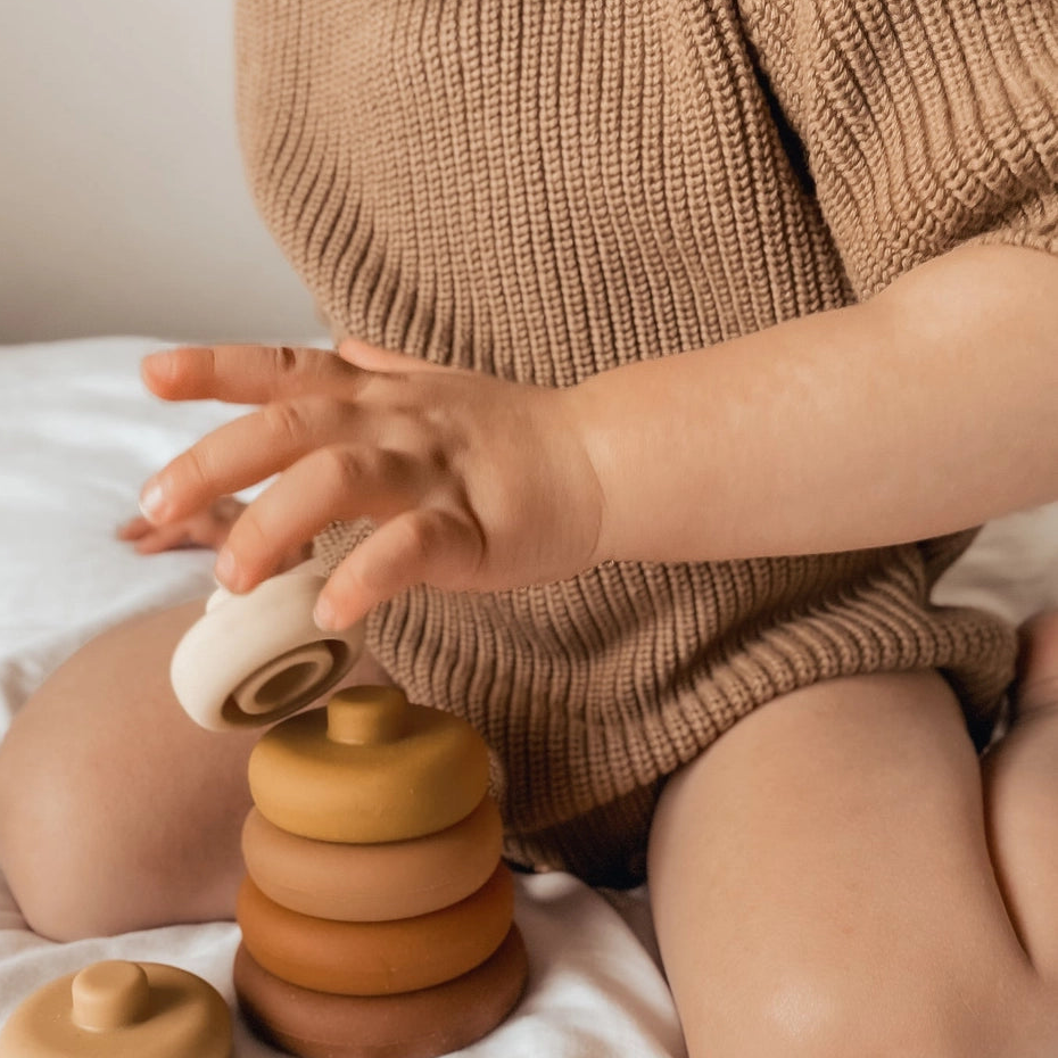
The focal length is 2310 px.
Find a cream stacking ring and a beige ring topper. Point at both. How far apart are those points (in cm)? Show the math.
Cream stacking ring: at (259, 655), depth: about 57.7 cm
Beige ring topper: at (114, 1050), depth: about 57.6 cm
Difference in the image plane: about 10.5 cm
Depth difference = 57.7 - 57.6 = 0.1 cm
Distance = sqrt(difference in the image plane^2 + depth difference^2) = sqrt(10.5^2 + 0.1^2) = 10.5 cm
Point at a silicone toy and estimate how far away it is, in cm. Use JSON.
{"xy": [385, 829], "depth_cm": 59.8}
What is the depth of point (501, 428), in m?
0.548
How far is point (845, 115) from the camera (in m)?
0.599
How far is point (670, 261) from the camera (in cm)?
64.9
